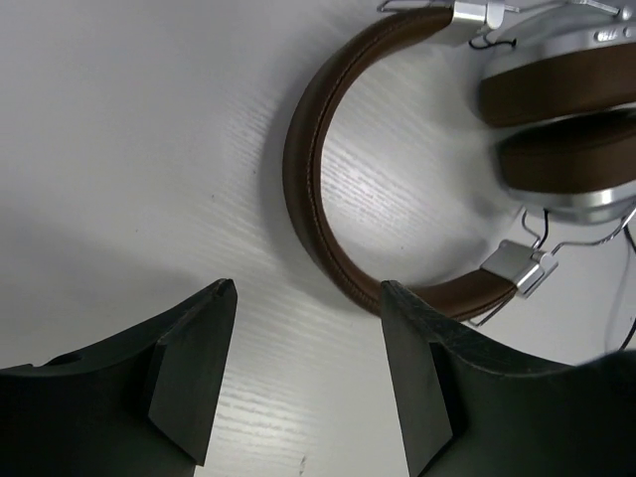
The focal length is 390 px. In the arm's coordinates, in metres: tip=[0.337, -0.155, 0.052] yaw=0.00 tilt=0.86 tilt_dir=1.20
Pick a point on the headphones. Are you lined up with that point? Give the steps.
Headphones: at (566, 70)
Spot straight below the gripper: (275, 269)
Gap right in the image ≈ 0.114 m
Gap up in the image ≈ 0.088 m
Image right, in the arm's axes = (cos(yaw), sin(yaw)) = (cos(0.00), sin(0.00)) = (1.000, 0.000)
Image up, in the arm's axes = (-sin(yaw), cos(yaw)) = (0.000, 1.000)
Move = gap right × image right + gap up × image up = 0.114 × (1.000, 0.000) + 0.088 × (0.000, 1.000) = (0.114, 0.088) m
Target = tip + move = (0.337, -0.155) + (0.114, 0.088) = (0.451, -0.067) m
Length of the move = √(0.114² + 0.088²) = 0.144 m
Lined up (within 0.02 m)? 0.144 ≥ 0.02, so no
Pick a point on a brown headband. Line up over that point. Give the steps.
Brown headband: at (469, 295)
Spot straight below the gripper: (275, 269)
Gap right in the image ≈ 0.095 m
Gap up in the image ≈ -0.017 m
Image right, in the arm's axes = (cos(yaw), sin(yaw)) = (cos(0.00), sin(0.00)) = (1.000, 0.000)
Image up, in the arm's axes = (-sin(yaw), cos(yaw)) = (0.000, 1.000)
Move = gap right × image right + gap up × image up = 0.095 × (1.000, 0.000) + (-0.017) × (0.000, 1.000) = (0.095, -0.017) m
Target = tip + move = (0.337, -0.155) + (0.095, -0.017) = (0.432, -0.172) m
Length of the move = √(0.095² + (-0.017)²) = 0.097 m
Lined up before the move (within 0.02 m)? 0.097 ≥ 0.02, so no
